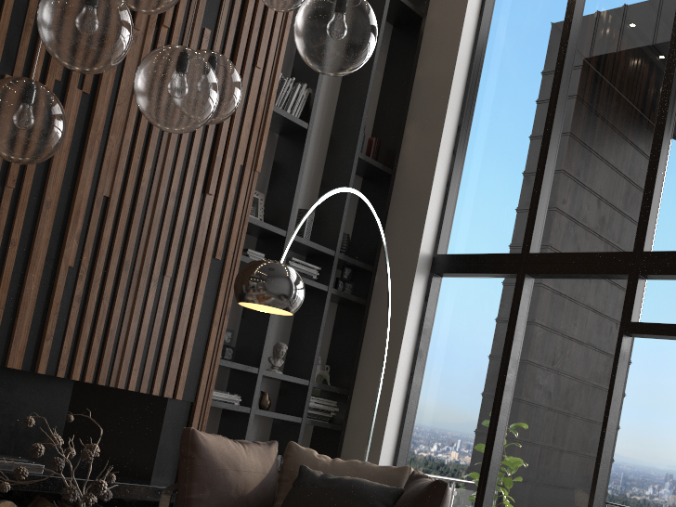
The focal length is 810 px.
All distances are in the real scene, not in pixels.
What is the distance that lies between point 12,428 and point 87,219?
1366 millimetres

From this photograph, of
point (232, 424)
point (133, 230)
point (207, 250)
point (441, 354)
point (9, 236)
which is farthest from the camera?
point (441, 354)

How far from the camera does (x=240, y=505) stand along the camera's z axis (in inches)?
163

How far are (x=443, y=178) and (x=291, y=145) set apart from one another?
4.11 feet

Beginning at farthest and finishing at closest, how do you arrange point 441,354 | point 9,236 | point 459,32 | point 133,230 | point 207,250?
point 459,32 > point 441,354 > point 207,250 > point 133,230 > point 9,236

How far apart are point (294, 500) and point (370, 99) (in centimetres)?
395

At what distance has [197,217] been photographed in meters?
5.33

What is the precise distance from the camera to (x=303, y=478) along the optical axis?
431cm

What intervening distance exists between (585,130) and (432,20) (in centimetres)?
179

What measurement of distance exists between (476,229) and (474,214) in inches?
5.1

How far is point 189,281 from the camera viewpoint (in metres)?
5.25

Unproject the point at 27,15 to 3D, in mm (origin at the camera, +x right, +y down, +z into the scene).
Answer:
(-1658, -1252, 4613)

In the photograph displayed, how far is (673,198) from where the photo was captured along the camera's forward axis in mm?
5353

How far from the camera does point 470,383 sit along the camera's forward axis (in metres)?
6.03

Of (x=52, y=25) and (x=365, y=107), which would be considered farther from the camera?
(x=365, y=107)

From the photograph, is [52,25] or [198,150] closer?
[52,25]

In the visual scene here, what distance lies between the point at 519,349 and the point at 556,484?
1013mm

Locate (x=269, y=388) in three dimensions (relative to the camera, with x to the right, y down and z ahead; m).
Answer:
(-0.54, 1.06, 6.32)

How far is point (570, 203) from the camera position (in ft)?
19.3

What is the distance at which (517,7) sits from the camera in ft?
22.3

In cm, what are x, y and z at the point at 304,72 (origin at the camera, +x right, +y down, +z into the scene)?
(-25, -134, 642)

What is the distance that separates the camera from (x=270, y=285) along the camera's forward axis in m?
3.52

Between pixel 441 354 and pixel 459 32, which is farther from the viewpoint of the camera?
pixel 459 32
